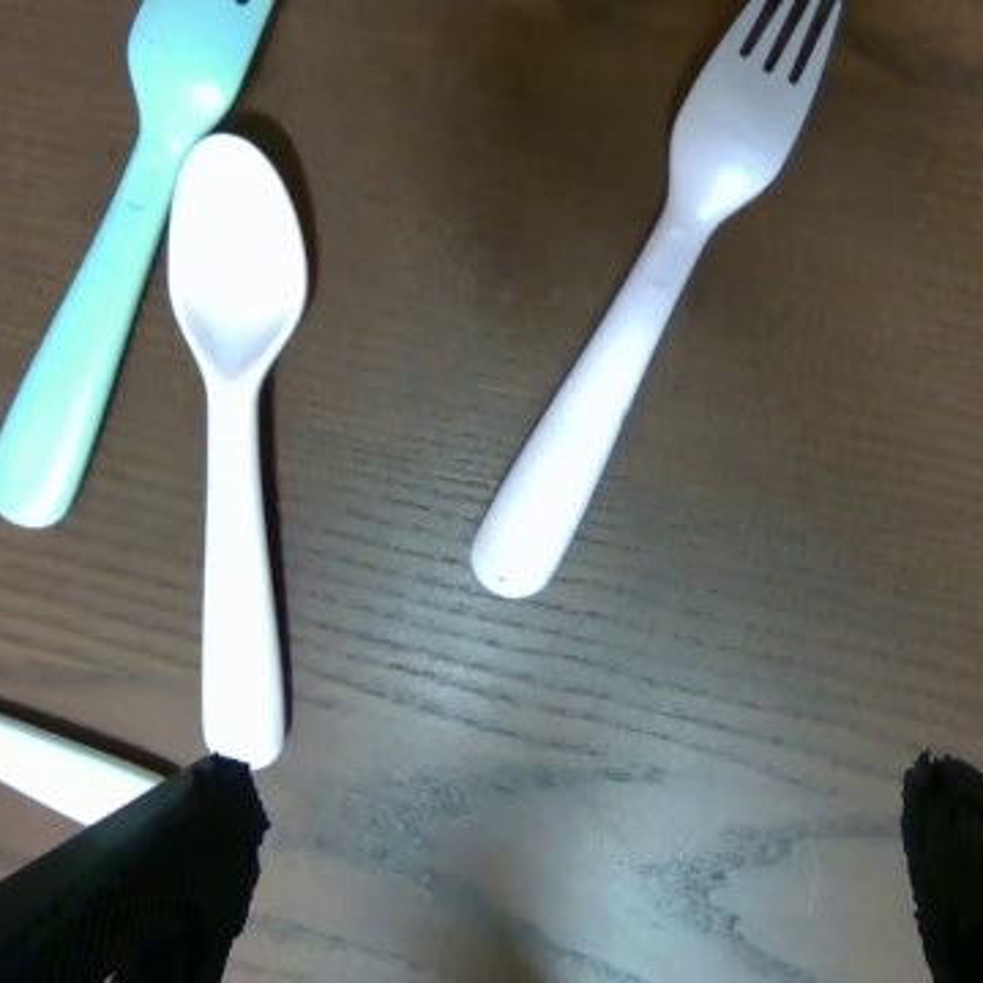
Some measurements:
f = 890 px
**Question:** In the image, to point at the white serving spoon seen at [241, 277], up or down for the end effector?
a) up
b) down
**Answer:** a

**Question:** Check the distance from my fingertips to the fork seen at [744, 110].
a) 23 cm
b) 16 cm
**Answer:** b

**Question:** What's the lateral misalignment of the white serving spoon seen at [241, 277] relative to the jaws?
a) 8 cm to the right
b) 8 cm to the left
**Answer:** b

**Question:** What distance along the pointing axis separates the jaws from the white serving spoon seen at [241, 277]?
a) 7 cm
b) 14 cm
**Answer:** b

